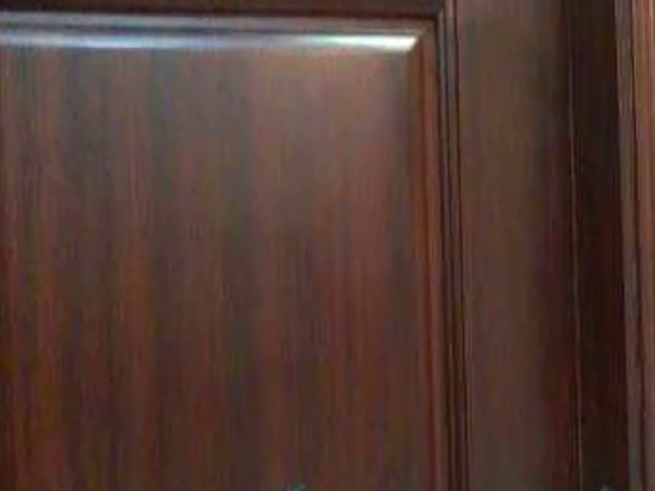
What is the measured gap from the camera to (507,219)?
1.889 feet

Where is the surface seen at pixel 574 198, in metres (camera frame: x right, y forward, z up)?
(0.239, 0.571, 0.035)

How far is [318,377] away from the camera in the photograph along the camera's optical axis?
562 millimetres

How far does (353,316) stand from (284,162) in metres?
0.121

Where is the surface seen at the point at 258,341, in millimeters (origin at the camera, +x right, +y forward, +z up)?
(-59, 562, -65)

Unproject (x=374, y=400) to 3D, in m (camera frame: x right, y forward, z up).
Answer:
(0.045, 0.563, -0.107)

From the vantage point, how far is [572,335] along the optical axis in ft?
1.863

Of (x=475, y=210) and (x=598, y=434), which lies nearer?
(x=598, y=434)

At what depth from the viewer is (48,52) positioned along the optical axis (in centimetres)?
56.7

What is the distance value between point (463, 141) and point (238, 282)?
22.9 centimetres

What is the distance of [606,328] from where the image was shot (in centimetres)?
51.3

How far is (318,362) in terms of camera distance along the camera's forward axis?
56.3cm

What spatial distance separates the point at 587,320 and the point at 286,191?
292 millimetres

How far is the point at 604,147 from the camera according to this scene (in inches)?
20.38

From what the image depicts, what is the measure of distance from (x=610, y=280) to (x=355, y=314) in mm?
229

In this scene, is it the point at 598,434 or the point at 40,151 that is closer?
the point at 598,434

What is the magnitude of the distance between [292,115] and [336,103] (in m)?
0.040

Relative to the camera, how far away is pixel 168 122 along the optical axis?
568 mm

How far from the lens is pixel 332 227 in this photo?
0.570 meters

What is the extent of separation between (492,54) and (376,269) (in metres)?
0.192

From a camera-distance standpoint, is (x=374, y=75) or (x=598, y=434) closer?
(x=598, y=434)
